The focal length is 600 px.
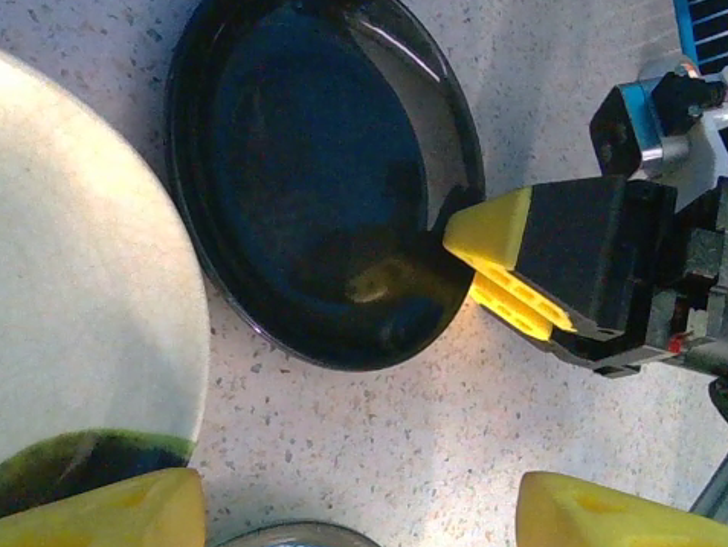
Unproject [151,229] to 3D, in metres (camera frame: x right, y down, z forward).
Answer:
(-0.060, -0.012, 0.166)

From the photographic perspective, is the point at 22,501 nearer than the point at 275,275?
Yes

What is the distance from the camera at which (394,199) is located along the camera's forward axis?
24.9 cm

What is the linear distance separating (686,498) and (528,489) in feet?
1.44

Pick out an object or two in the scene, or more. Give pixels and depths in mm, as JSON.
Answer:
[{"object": "black plate", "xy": [306, 148], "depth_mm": 220}, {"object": "white plate", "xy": [0, 269], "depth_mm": 151}, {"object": "tabletop", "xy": [473, 437], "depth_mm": 279}]

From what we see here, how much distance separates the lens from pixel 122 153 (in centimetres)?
15.9

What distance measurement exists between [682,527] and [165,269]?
14.0cm

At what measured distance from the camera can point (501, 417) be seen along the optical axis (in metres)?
0.29

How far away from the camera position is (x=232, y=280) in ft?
0.59

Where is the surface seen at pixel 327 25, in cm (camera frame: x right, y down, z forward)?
(-1.4, -9.3, 22.5)

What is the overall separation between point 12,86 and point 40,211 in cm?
3.2

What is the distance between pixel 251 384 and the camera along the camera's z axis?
0.20 meters

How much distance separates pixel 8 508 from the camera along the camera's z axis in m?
0.14

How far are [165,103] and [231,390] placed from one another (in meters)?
0.09

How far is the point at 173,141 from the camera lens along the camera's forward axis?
0.554 feet

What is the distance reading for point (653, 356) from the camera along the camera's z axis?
220mm

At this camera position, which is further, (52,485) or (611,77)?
(611,77)

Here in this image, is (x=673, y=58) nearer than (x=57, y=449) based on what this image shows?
No
